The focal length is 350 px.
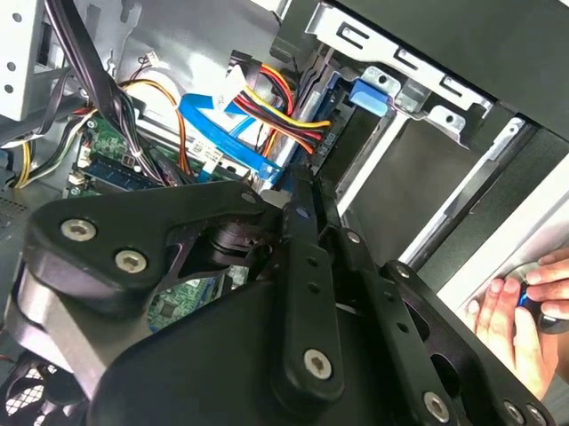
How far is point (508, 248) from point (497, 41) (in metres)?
0.316

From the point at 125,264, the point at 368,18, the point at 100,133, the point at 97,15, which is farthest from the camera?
the point at 100,133

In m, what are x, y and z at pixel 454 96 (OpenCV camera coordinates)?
(0.070, -0.047, 0.142)

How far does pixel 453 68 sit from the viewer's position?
133 millimetres

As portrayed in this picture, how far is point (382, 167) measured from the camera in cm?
30.7

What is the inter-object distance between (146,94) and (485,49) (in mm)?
256

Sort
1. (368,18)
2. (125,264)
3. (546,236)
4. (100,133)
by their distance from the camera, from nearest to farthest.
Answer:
(125,264) → (368,18) → (100,133) → (546,236)

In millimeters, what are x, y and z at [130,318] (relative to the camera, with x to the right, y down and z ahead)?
(-30, 21, 69)

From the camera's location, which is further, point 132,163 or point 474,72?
point 132,163

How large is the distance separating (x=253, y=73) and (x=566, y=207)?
0.357 m

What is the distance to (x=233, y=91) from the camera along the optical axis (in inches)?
6.65

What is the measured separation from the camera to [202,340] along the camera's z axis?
2.55 inches

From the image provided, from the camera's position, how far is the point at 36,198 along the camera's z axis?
1.058ft

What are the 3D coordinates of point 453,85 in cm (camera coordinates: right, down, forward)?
(6.8, -5.0, 13.9)

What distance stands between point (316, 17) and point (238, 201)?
0.076m

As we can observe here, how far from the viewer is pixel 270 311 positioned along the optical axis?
7.8 centimetres

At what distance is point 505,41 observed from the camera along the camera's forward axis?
128 mm

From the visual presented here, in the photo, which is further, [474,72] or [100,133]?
[100,133]

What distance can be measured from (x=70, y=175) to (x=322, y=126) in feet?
0.827

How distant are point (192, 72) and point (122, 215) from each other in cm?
25.2

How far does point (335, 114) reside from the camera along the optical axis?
160mm

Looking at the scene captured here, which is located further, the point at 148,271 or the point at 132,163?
the point at 132,163

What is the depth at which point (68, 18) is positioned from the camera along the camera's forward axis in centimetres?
16.4
